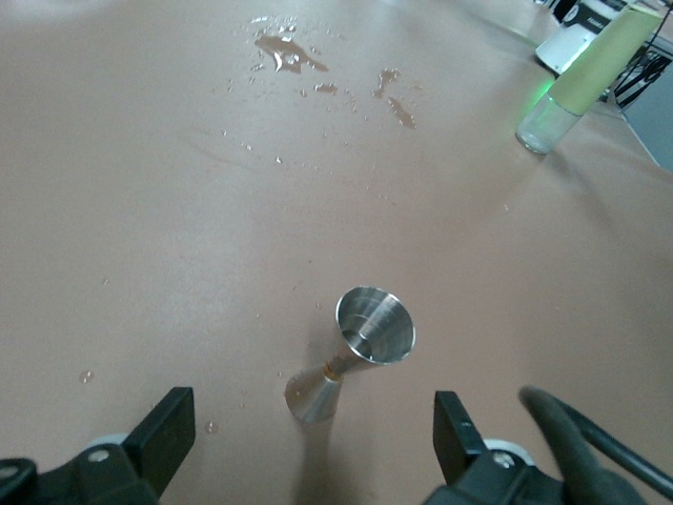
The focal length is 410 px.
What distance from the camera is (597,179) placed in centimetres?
74.2

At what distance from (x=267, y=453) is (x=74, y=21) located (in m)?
0.529

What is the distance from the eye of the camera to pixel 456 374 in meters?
0.369

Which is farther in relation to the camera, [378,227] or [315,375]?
[378,227]

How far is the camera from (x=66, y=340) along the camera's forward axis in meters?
0.271

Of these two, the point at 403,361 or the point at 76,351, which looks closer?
the point at 76,351

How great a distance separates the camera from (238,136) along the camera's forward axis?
45.7cm

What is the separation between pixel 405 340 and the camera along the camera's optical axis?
0.231 m

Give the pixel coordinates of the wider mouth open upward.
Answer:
(363,348)

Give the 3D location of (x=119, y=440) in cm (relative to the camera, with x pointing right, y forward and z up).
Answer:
(-13.5, 24.7, -11.2)

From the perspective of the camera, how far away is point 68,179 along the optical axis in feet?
1.135

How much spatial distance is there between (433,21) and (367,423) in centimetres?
96.4

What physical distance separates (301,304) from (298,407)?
0.091 m

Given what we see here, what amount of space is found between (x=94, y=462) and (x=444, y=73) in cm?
84.4

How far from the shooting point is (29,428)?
0.236 metres

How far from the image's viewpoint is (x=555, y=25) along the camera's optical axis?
1404 millimetres

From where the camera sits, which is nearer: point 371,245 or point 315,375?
point 315,375

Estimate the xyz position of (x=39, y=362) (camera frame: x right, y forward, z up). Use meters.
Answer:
(-0.191, 0.258, -0.067)
